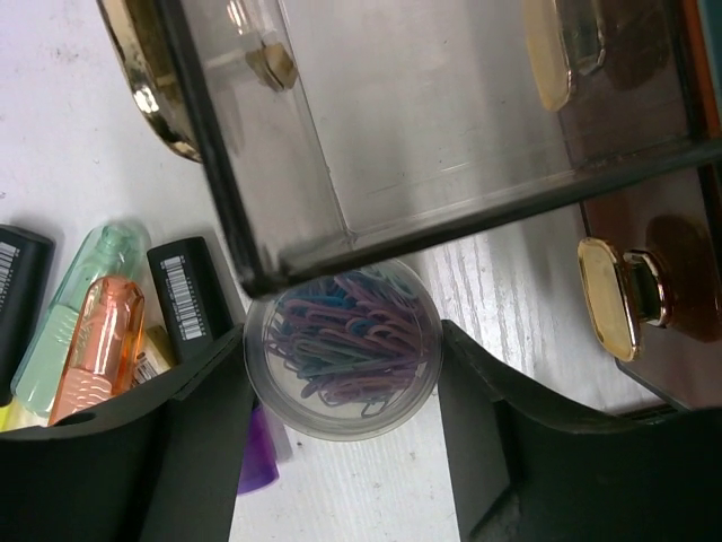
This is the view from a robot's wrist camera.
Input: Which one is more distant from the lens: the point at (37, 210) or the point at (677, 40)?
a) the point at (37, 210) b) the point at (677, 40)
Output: a)
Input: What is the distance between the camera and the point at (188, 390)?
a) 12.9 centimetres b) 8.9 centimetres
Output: b)
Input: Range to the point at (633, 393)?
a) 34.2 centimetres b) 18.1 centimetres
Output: b)
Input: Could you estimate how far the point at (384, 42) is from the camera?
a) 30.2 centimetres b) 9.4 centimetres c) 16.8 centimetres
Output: c)
